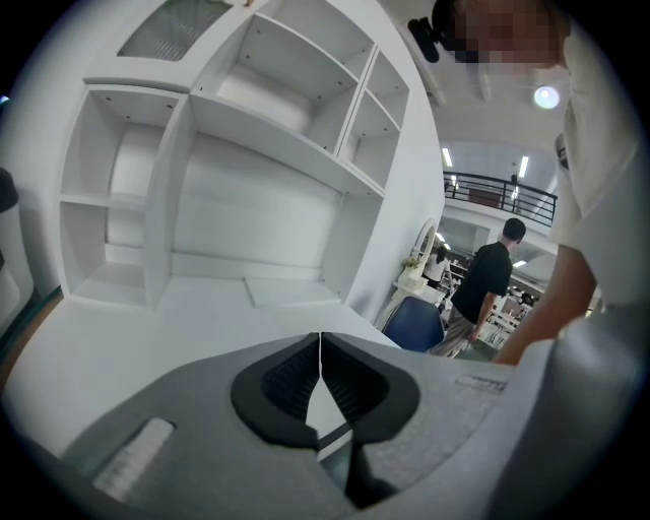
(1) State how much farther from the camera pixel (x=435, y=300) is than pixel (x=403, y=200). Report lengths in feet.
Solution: approx. 1.0 ft
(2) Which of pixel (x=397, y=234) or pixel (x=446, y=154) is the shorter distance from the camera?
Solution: pixel (x=397, y=234)
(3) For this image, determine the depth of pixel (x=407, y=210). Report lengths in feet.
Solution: approx. 4.2 ft
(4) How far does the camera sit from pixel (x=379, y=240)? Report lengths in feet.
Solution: approx. 3.7 ft
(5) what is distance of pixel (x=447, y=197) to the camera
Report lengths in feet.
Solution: approx. 12.5 ft
